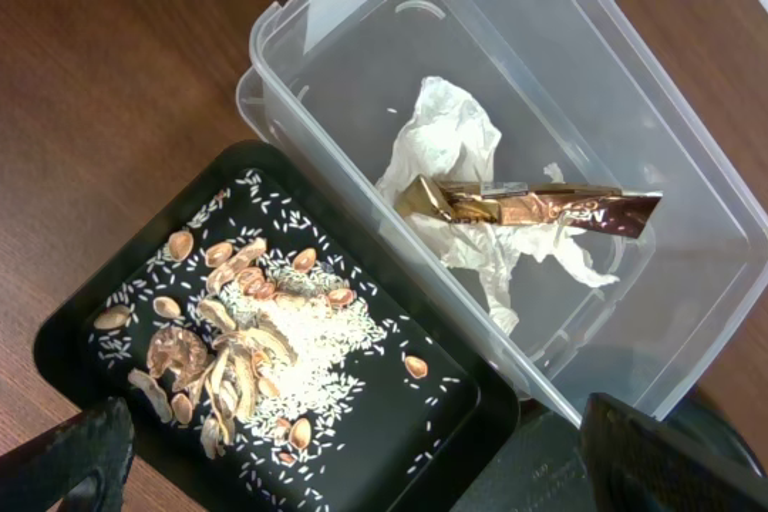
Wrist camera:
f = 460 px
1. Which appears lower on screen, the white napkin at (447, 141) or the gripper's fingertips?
the gripper's fingertips
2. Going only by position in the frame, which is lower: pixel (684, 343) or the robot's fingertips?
the robot's fingertips
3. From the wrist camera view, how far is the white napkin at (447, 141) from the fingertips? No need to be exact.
11 inches
